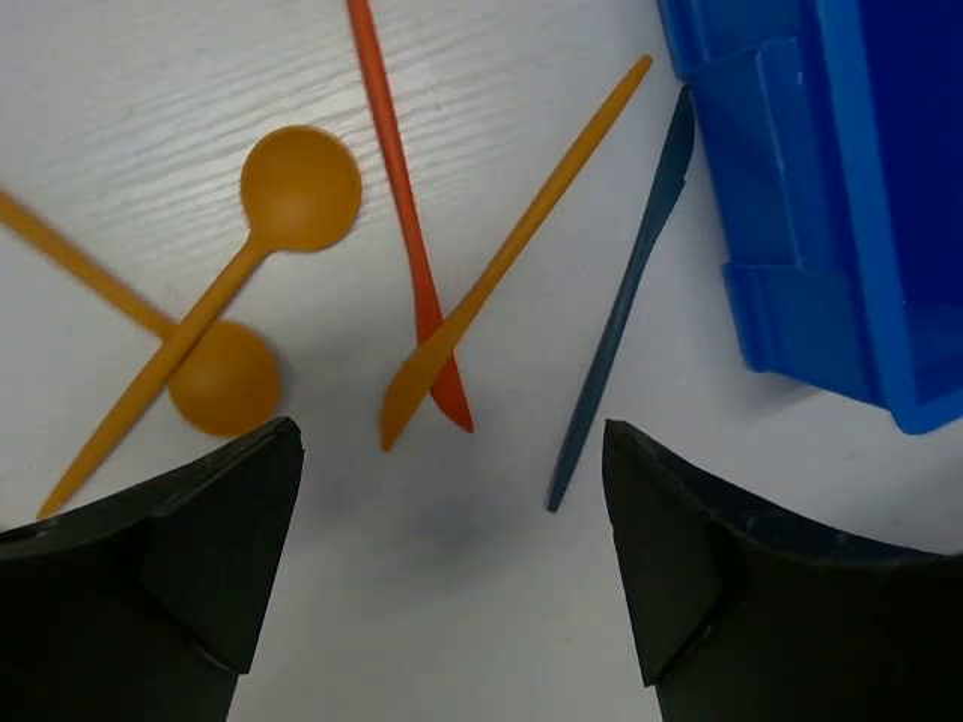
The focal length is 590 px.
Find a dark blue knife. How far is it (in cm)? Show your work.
Position in the image: (677, 151)
Edge pixels: (557, 509), (693, 107)
Apparent span = sqrt((693 - 557)**2 + (509 - 107)**2) = 424 px
True span ~ 18.2 cm
Depth = focal length * true span / apparent span = 590 * 18.2 / 424 = 25.3 cm
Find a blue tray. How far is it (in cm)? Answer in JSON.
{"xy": [831, 98], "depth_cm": 16.8}
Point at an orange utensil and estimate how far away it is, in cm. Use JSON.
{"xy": [449, 391], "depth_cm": 24.6}
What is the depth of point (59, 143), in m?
0.20
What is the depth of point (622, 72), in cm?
23.5
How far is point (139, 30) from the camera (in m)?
0.20
